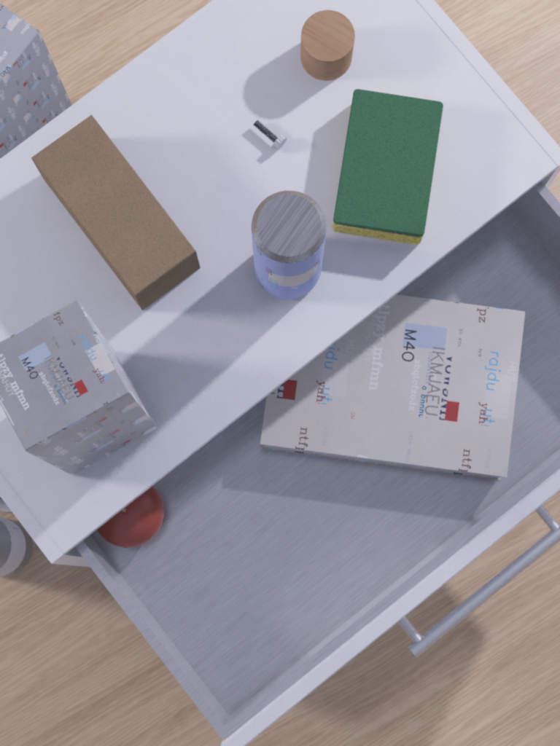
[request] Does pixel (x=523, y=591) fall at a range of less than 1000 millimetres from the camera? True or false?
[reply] False
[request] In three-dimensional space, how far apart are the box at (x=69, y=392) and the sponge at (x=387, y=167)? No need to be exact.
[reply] 344 millimetres
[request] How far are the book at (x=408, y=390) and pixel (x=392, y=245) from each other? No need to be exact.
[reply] Best guess: 135 millimetres.
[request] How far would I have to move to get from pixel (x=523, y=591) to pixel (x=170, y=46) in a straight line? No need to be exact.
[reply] Estimated: 670 millimetres.
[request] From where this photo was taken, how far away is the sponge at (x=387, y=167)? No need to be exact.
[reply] 1090 millimetres.
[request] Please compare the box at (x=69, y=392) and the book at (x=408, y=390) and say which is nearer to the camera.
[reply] The box.
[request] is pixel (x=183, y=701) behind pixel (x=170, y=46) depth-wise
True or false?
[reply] True
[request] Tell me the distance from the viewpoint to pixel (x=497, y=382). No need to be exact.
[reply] That's 1179 millimetres.
